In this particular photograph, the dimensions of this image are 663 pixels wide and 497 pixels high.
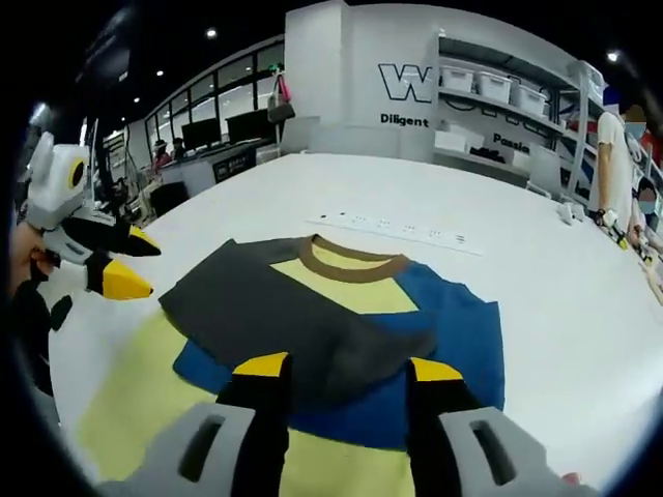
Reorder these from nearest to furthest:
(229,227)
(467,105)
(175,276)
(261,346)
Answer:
(261,346) → (175,276) → (229,227) → (467,105)

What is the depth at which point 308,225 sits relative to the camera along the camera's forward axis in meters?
0.349

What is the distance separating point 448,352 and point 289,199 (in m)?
0.410

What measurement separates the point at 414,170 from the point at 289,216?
0.484 m

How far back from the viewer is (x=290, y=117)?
2018 mm

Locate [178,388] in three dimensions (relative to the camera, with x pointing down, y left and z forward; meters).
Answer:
(0.113, 0.144, 0.125)

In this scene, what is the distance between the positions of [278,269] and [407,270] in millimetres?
152

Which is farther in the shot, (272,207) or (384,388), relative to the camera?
(272,207)

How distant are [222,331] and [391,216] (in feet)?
1.012

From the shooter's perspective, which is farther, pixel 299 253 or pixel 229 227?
pixel 229 227

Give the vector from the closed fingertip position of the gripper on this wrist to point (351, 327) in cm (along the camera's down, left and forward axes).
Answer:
(0.4, 0.4, 5.6)

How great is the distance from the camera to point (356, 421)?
11.8 centimetres

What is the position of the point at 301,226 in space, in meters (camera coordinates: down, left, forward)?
(-0.053, 0.067, 0.347)

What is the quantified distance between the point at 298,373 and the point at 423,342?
104mm

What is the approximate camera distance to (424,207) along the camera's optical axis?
0.403 m

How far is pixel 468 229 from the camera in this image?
0.336m

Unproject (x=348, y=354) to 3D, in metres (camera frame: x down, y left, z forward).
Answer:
(0.075, -0.004, 0.161)

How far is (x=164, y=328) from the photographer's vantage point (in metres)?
0.173

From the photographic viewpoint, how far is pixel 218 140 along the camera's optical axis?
2.236 m

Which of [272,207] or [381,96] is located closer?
[272,207]

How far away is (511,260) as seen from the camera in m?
0.263

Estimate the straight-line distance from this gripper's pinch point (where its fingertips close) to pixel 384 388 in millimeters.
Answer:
44

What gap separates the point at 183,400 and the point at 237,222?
1.064 ft

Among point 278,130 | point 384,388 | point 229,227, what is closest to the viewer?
point 384,388

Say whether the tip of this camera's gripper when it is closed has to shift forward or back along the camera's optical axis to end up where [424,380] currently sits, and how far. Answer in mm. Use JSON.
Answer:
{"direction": "back", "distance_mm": 48}

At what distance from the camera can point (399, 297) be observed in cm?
21.4

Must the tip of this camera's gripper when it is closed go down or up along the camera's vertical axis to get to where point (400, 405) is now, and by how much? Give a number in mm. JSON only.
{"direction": "down", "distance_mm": 47}
